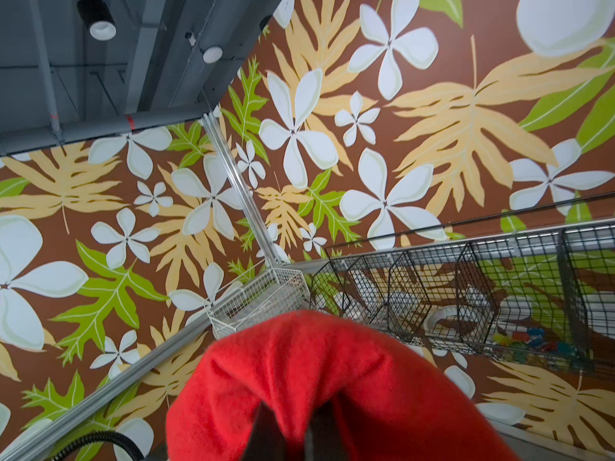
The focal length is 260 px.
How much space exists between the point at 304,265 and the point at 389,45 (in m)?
0.55

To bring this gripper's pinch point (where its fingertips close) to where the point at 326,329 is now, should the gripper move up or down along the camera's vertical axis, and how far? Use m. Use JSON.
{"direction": "up", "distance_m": 0.021}

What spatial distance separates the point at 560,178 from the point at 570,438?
18.56 inches

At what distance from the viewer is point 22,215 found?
51.7 centimetres

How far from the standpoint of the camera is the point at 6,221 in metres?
0.50

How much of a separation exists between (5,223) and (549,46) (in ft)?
3.14

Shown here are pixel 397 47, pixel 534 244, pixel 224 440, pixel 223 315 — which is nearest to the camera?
pixel 224 440

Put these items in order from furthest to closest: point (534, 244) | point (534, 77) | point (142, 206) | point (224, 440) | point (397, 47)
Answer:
point (142, 206), point (397, 47), point (534, 244), point (534, 77), point (224, 440)

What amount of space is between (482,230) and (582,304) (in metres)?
0.15

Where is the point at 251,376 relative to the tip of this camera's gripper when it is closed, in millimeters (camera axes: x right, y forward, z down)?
(-8, -21, -11)

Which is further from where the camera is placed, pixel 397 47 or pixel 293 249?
pixel 293 249

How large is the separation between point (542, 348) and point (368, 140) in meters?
0.40

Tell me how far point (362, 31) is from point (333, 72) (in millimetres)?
80

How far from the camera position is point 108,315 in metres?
0.59

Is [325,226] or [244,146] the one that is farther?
[244,146]

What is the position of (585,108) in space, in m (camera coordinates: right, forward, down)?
(0.333, 0.337, -0.138)

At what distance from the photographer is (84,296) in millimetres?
565

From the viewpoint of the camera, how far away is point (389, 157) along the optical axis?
1.682 feet

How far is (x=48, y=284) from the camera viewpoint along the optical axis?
1.730 feet

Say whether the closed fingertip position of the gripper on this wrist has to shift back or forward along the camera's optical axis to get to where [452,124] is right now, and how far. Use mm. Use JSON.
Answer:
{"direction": "forward", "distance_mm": 333}

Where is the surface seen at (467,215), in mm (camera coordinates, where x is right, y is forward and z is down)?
(274, 470, -24)

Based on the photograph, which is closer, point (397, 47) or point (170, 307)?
point (397, 47)

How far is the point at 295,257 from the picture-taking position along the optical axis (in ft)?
2.80

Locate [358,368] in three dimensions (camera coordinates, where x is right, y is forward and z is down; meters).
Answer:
(0.015, 0.078, 0.038)

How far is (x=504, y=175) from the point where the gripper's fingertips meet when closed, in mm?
458

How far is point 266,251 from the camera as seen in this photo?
904 mm

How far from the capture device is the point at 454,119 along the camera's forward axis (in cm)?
42.3
